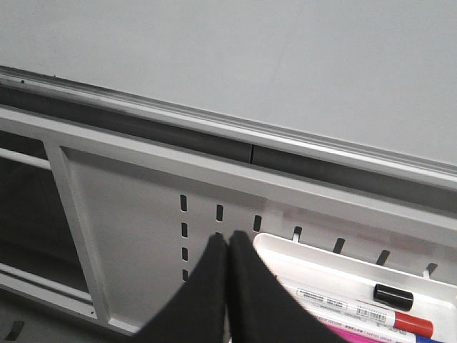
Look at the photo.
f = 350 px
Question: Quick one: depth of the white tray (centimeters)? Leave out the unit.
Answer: 34.0

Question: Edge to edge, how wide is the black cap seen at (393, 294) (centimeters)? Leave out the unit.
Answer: 1.7

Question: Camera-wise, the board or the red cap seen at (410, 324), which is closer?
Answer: board

